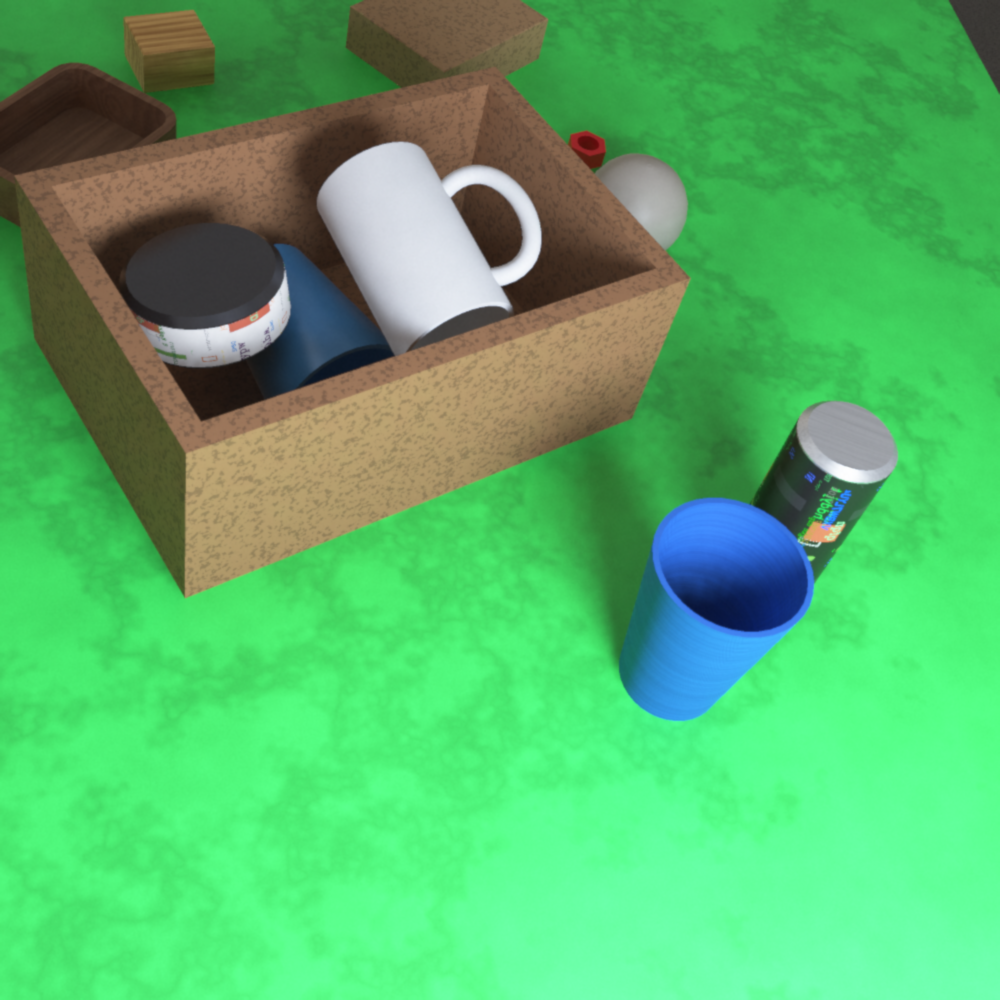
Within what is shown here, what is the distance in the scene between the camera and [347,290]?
2.722ft

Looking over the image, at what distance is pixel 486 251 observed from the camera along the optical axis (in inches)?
33.96

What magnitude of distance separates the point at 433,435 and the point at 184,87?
393 mm

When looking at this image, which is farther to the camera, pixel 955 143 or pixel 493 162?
pixel 955 143

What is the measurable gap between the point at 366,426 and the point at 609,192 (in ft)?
0.715

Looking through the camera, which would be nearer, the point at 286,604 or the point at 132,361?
the point at 132,361

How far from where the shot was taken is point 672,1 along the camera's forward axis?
1121mm

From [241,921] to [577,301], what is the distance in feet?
1.149

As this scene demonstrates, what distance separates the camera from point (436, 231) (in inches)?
26.69

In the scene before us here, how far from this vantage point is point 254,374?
0.724 metres

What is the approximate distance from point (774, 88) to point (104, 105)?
53.3 centimetres

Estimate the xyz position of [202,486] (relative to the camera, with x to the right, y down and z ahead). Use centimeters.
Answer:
(-13.9, -0.6, 60.8)

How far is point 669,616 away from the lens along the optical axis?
61.4 centimetres

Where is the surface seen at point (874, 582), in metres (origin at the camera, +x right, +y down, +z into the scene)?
(0.222, 0.049, 0.772)

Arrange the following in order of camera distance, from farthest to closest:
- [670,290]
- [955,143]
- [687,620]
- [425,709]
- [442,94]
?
[955,143] → [442,94] → [670,290] → [425,709] → [687,620]

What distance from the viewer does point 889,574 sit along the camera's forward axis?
0.778 metres

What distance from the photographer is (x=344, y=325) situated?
702 mm

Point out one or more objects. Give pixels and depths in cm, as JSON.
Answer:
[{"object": "nut", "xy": [588, 148], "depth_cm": 96.8}, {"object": "cup", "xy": [724, 587], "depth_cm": 68.4}]
